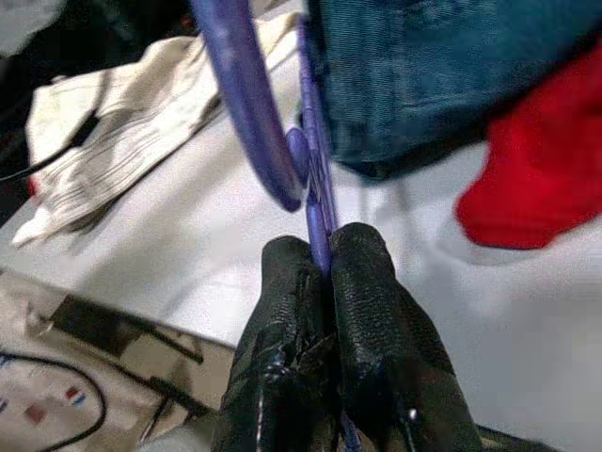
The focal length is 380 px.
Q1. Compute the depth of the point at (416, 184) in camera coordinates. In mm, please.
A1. Approximately 252mm.

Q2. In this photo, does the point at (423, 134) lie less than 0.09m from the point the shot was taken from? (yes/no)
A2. No.

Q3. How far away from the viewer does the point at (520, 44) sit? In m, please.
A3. Approximately 0.166m.

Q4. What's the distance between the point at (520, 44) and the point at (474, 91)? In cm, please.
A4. Approximately 2.5cm.

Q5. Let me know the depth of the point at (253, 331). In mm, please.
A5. Approximately 65mm.

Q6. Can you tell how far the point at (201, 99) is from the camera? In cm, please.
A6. Approximately 55.2cm.

